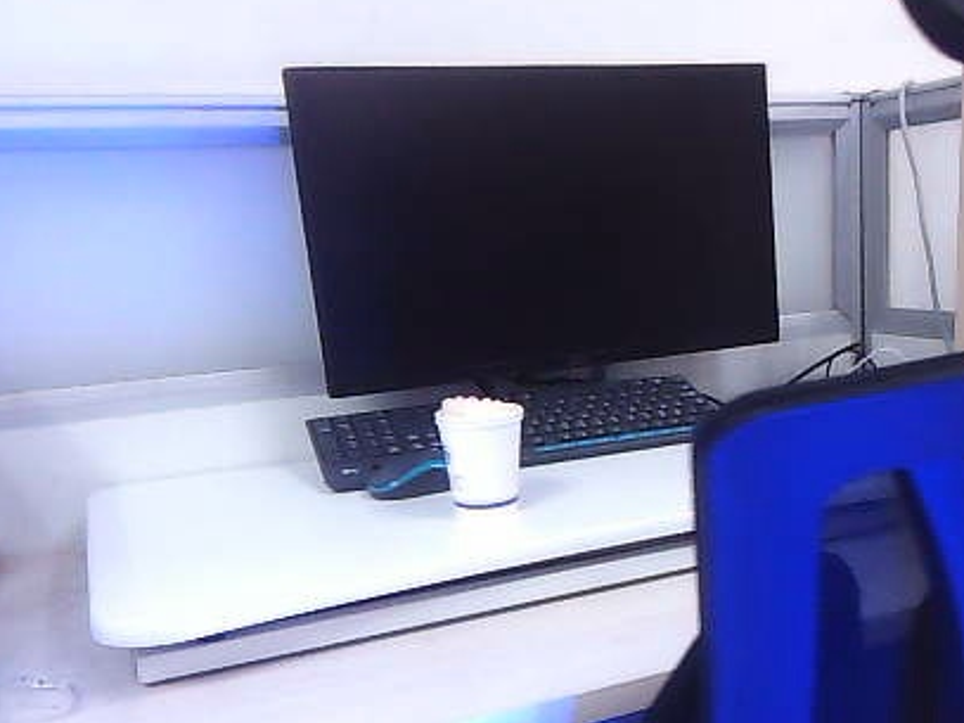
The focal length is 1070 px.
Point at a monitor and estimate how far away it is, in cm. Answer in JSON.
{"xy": [534, 212], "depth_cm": 121.8}
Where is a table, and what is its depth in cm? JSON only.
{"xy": [221, 721], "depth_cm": 72.1}
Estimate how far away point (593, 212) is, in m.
1.242
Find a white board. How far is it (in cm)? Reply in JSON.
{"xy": [358, 532], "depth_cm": 92.9}
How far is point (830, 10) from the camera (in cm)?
144.6
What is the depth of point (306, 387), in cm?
124.4
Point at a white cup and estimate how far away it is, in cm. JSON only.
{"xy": [482, 449], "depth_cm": 94.8}
